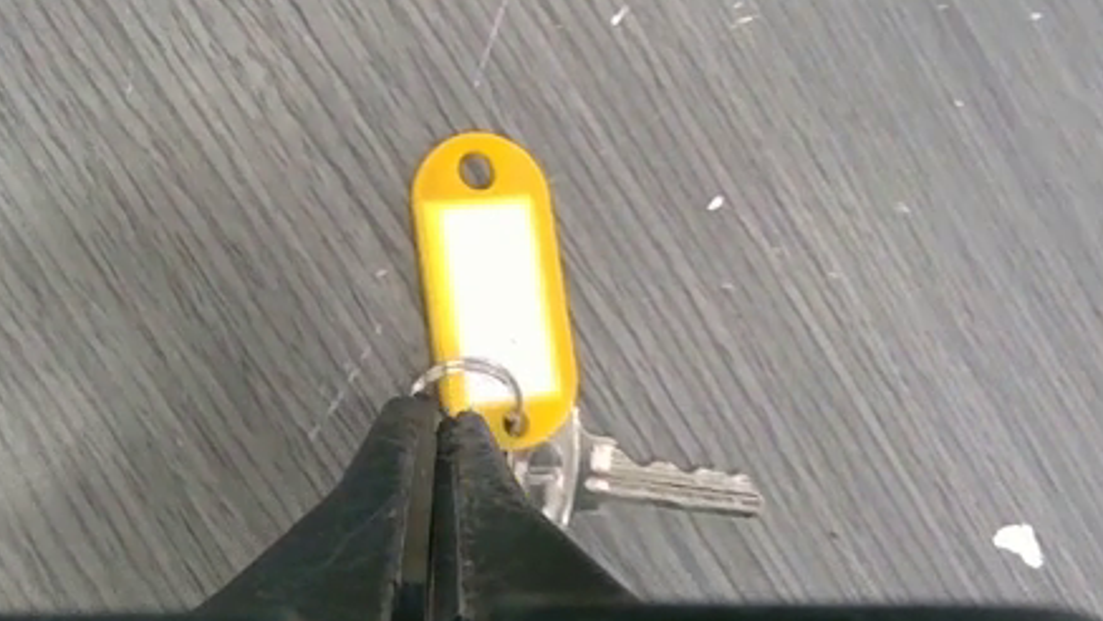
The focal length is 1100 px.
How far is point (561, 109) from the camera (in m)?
0.18
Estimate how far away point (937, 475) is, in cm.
18.9
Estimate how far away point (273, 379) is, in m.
0.16
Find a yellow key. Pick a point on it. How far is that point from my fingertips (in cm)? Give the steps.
Where the fingertips would meet: pixel (433, 436), depth ≈ 14.9 cm
Yellow key: pixel (480, 195), depth ≈ 16.7 cm
Ahead = object depth - fingertip depth = 16.7 - 14.9 = 1.8 cm
Right of the fingertips ≈ 0.7 cm
Down from the fingertips ≈ -3.5 cm
Total distance = sqrt(ahead^2 + right^2 + down^2) = sqrt(1.8^2 + 0.7^2 + (-3.5)^2) = 4.0 cm
